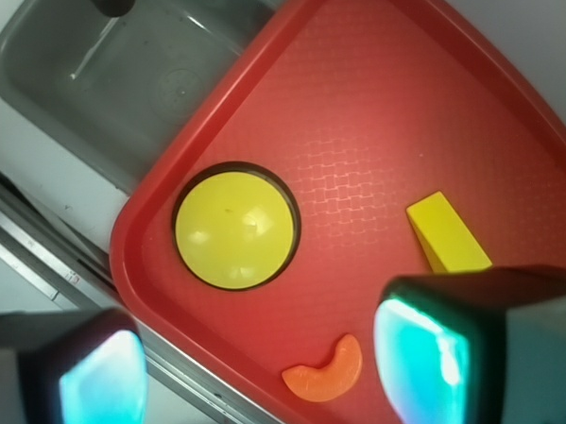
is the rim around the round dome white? No, the rim around the dome is black.
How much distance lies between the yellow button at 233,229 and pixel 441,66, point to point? 7.5in
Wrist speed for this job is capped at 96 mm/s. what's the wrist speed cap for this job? The wrist speed cap is 96 mm/s.
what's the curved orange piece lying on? on the red tray
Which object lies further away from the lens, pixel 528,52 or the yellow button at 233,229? pixel 528,52
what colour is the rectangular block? bright yellow
